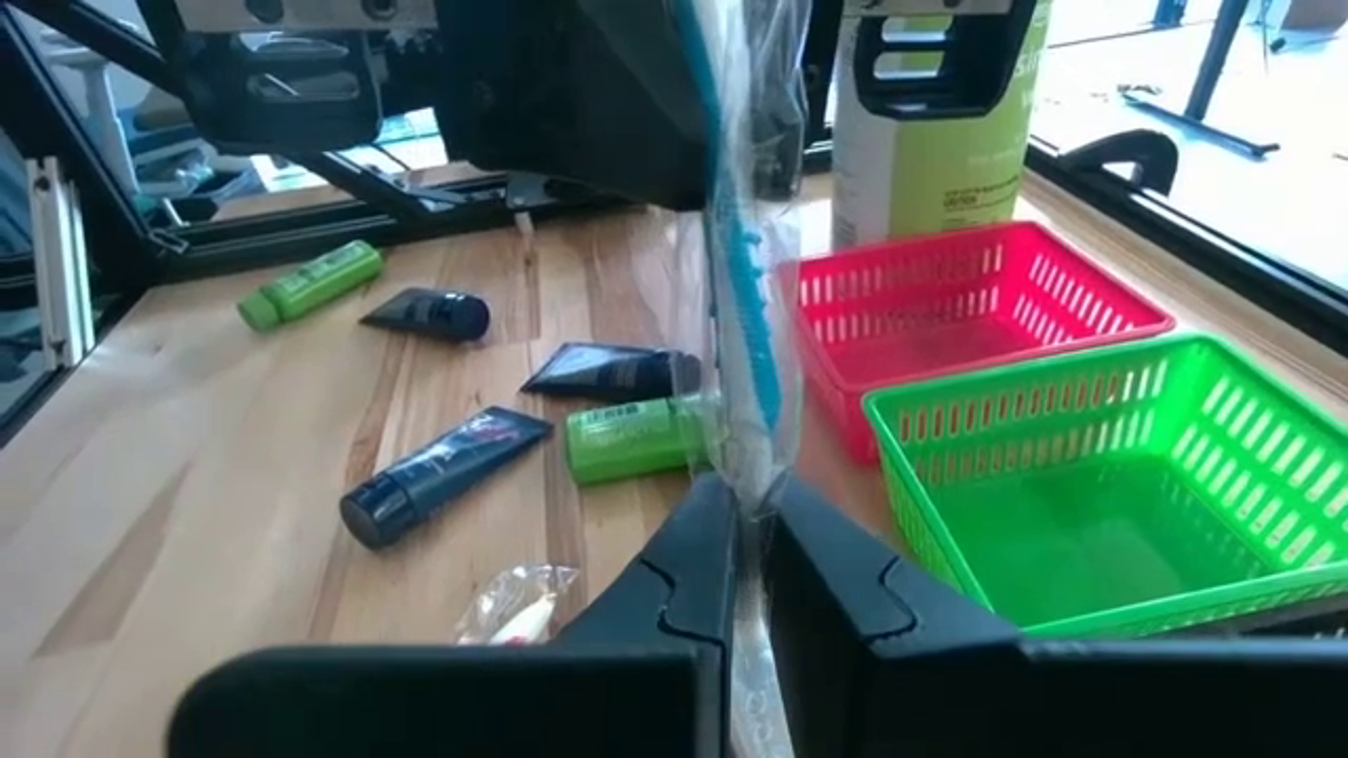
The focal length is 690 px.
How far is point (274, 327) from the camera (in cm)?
46.6
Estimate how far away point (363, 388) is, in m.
0.40
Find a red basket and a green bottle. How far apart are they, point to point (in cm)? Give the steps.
Red basket: at (961, 302), depth ≈ 38.3 cm
Green bottle: at (344, 266), depth ≈ 48.8 cm
Gap across the image ≈ 40.1 cm
Depth gap = 48.8 - 38.3 = 10.5 cm
Straight-line distance = √(gap across the image² + depth gap²) = √(40.1² + 10.5²) = 41.5 cm
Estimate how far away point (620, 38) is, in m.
0.09
